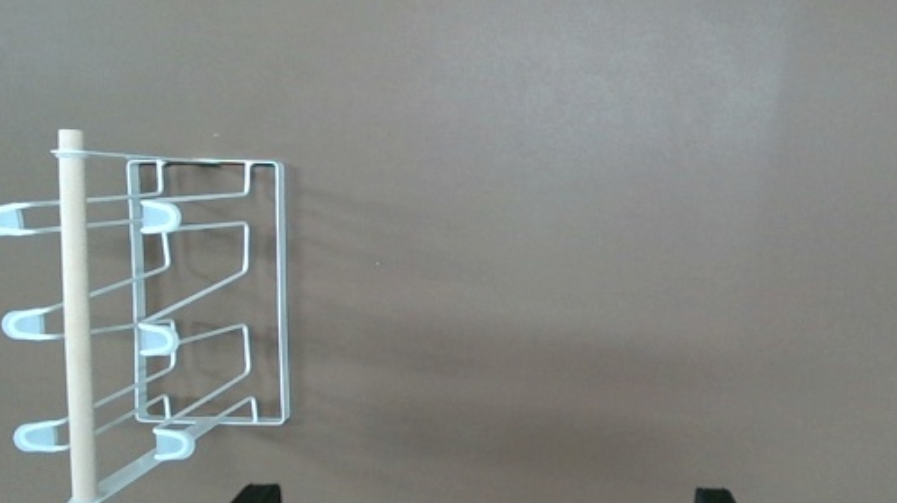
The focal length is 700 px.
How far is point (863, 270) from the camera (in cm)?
57.5
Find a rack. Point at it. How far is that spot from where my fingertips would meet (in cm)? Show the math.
Where the fingertips would meet: at (492, 502), depth ≈ 16.4 cm
Rack: at (160, 385), depth ≈ 61.2 cm
Ahead = object depth − fingertip depth = 61.2 − 16.4 = 44.8 cm
Right of the fingertips ≈ -32.2 cm
Down from the fingertips ≈ 6.7 cm
Straight-line distance = √(ahead² + right² + down²) = √(44.8² + (-32.2)² + 6.7²) = 55.6 cm
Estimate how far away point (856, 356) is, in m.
0.582
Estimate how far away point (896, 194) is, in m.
0.567
